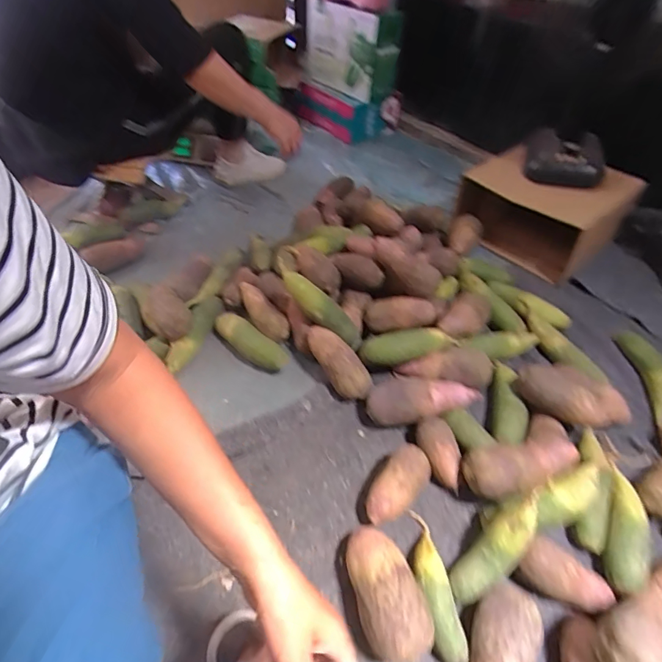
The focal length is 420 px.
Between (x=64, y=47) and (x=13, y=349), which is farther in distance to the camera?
(x=64, y=47)

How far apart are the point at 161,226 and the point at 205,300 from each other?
0.369 meters

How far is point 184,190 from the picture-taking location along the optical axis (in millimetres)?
1352

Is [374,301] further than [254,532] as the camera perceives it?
Yes

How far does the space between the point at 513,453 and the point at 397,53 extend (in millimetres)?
1501

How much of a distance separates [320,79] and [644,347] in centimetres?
152.7

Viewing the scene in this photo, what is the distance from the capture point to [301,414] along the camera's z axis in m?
0.784

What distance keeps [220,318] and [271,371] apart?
17.0cm

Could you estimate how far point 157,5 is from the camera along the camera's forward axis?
0.831m

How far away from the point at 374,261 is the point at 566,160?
656mm

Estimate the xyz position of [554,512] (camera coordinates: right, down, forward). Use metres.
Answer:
(0.340, 0.276, 0.645)

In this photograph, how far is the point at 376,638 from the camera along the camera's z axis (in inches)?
20.50

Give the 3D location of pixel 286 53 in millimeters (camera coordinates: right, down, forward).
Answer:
(-190, -1192, 1821)

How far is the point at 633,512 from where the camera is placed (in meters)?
0.639

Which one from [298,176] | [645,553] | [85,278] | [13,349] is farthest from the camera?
[298,176]

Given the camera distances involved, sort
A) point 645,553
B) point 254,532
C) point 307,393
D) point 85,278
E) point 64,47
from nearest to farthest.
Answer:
point 85,278, point 254,532, point 645,553, point 307,393, point 64,47

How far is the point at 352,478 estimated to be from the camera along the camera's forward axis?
2.367ft

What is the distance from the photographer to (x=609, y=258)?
1.266 meters

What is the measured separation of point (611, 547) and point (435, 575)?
27.0 centimetres

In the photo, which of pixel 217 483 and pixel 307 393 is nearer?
pixel 217 483

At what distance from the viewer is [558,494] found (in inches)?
25.51

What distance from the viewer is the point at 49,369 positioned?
10.19 inches

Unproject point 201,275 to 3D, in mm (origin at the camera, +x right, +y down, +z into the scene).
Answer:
(-312, -134, 1020)
